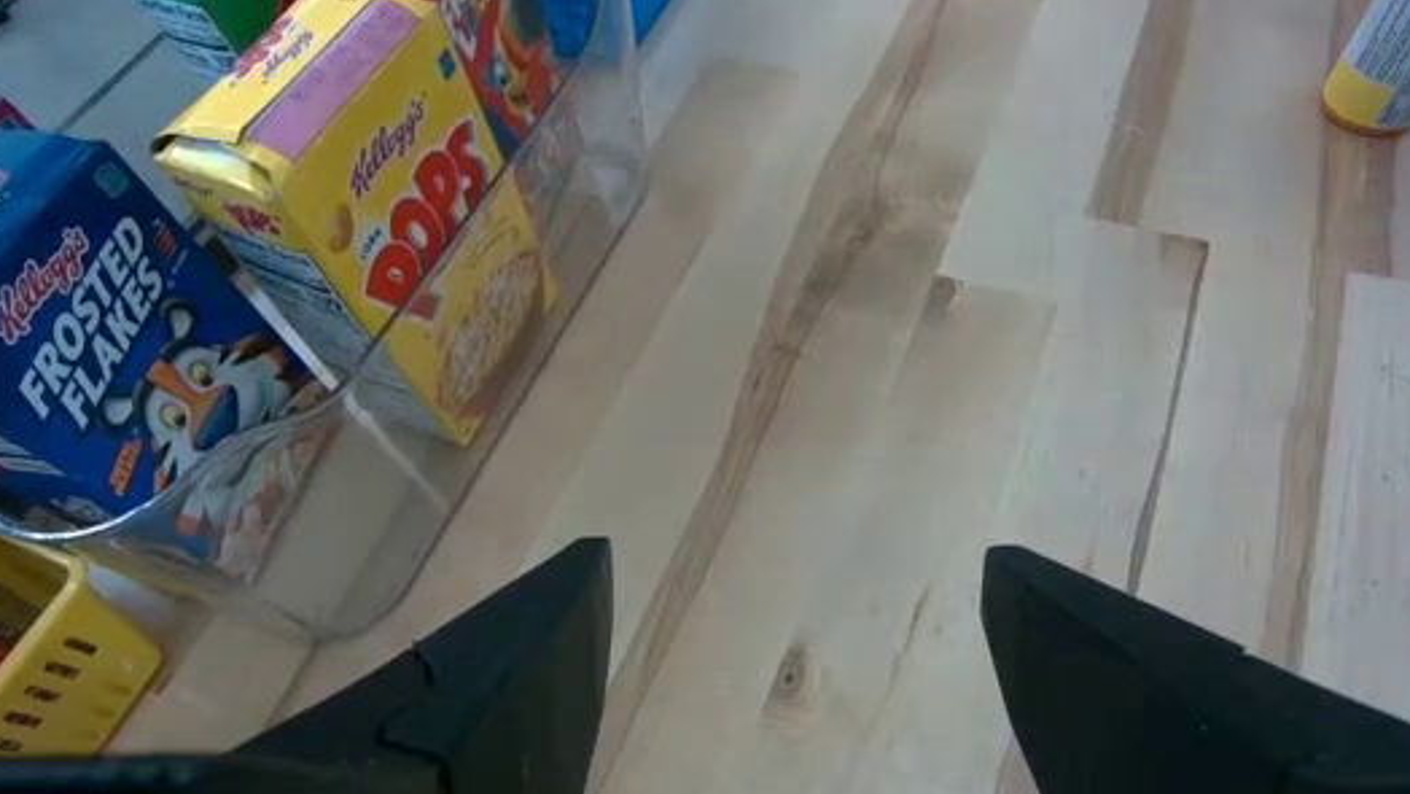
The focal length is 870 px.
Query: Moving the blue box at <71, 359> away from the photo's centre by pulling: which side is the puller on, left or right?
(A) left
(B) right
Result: (A)
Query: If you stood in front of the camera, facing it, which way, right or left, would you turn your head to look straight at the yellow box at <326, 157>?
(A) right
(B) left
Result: (A)
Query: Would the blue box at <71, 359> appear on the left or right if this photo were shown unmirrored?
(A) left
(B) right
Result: (A)
